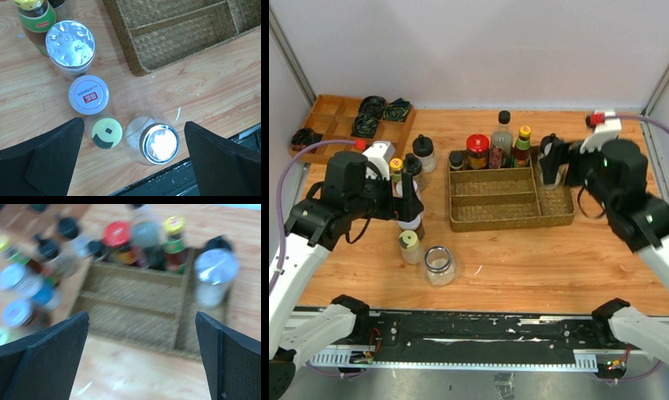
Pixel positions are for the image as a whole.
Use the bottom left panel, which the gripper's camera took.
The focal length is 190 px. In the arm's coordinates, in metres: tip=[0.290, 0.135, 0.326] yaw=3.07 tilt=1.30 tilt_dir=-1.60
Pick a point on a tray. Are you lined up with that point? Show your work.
Tray: at (139, 305)
Spot straight below the gripper: (168, 358)
Offset right in the picture ≈ -0.066 m
Offset up in the picture ≈ 0.126 m
Picture right, in the arm's axes = (cos(yaw), sin(yaw)) = (cos(3.07), sin(3.07)) = (-0.997, 0.072)
Picture up, in the arm's axes = (-sin(yaw), cos(yaw)) = (-0.072, -0.997)
Move = offset right × picture right + offset up × picture up = -0.066 × (-0.997, 0.072) + 0.126 × (-0.072, -0.997) = (0.057, -0.130) m
Target = tip + move = (0.290, 0.135) + (0.057, -0.130) = (0.347, 0.005) m
Length of the move = √(0.057² + (-0.130)²) = 0.142 m
Lined up (within 0.02 m)? 0.142 ≥ 0.02, so no
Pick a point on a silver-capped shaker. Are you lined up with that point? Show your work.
Silver-capped shaker: at (216, 269)
Spot straight below the gripper: (168, 358)
Offset right in the picture ≈ 0.095 m
Offset up in the picture ≈ 0.126 m
Picture right, in the arm's axes = (cos(yaw), sin(yaw)) = (cos(3.07), sin(3.07)) = (-0.997, 0.072)
Picture up, in the arm's axes = (-sin(yaw), cos(yaw)) = (-0.072, -0.997)
Move = offset right × picture right + offset up × picture up = 0.095 × (-0.997, 0.072) + 0.126 × (-0.072, -0.997) = (-0.104, -0.119) m
Target = tip + move = (0.290, 0.135) + (-0.104, -0.119) = (0.186, 0.016) m
Length of the move = √((-0.104)² + (-0.119)²) = 0.158 m
Lined up (within 0.02 m)? 0.158 ≥ 0.02, so no
